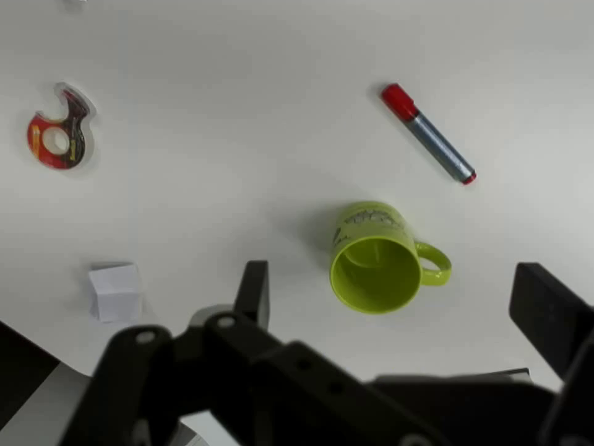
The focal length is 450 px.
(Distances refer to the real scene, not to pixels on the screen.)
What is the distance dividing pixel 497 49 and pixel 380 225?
197mm

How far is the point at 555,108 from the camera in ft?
1.422

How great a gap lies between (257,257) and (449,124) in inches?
10.09

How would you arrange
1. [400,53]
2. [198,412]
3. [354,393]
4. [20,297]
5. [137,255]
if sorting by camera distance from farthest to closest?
[20,297] > [137,255] > [400,53] > [198,412] > [354,393]

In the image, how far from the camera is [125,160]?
50.2cm

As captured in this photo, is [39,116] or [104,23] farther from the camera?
[39,116]

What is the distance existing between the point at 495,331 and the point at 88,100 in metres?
0.525

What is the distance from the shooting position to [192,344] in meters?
0.114

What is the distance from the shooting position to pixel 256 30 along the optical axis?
17.23 inches

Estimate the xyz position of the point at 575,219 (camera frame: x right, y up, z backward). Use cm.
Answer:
(29.4, 0.4, -47.3)

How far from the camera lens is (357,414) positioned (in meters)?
0.076

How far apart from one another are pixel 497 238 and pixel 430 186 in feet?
0.321

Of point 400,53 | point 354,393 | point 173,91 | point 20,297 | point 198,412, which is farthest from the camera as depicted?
point 20,297

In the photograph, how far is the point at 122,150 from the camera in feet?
1.634

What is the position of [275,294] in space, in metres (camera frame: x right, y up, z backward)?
(-0.026, -0.087, -0.549)

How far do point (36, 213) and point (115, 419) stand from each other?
53.5 centimetres

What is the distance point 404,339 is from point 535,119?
28.9 cm

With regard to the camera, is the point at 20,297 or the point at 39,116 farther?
the point at 20,297

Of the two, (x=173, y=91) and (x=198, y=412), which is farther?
(x=173, y=91)

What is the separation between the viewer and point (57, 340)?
615 millimetres

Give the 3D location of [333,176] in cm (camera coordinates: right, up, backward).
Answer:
(3.9, 4.9, -48.3)

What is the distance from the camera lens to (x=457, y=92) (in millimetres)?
438

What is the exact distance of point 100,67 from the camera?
467 mm
